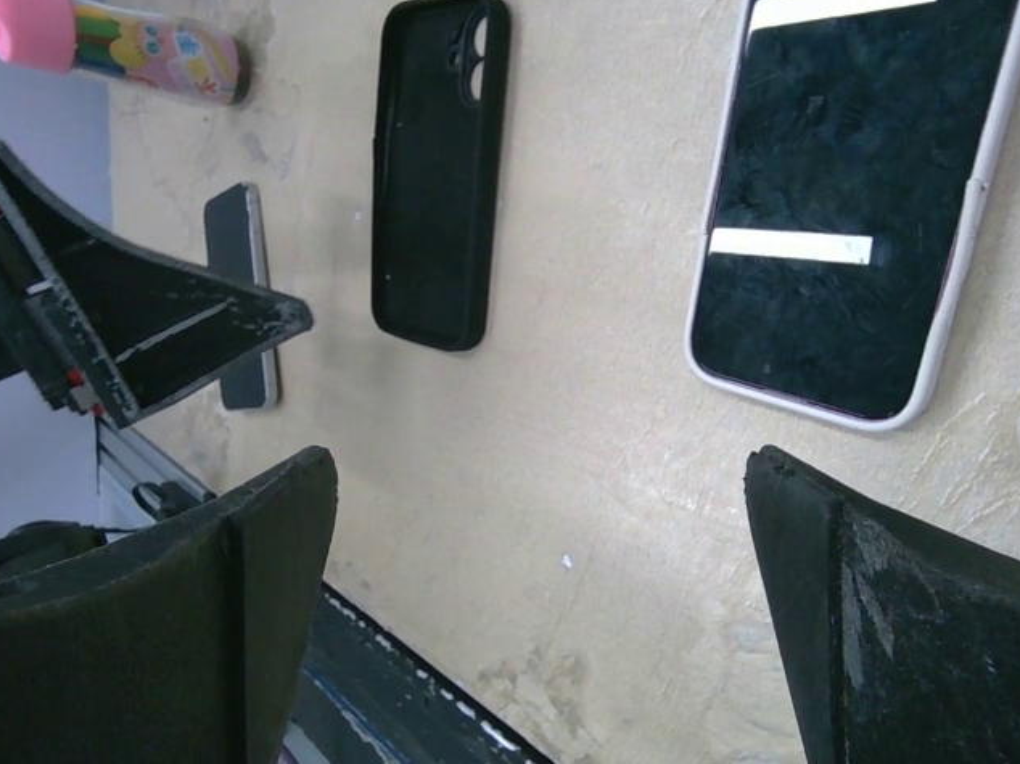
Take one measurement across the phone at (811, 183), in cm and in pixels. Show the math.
Physical size ~ 7.5 cm
Edge pixels: (714, 164), (981, 218)
Size in pixels = sqrt((981 - 714)**2 + (218 - 164)**2) = 272 px
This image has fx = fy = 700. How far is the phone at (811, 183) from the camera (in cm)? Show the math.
Depth = focal length * physical size / size in pixels = 700 * 7.5 / 272 = 19.3 cm
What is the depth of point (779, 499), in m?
0.128
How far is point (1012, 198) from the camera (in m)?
0.175
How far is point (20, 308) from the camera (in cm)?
24.8
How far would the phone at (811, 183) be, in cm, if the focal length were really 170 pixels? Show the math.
Depth = focal length * physical size / size in pixels = 170 * 7.5 / 272 = 4.7 cm
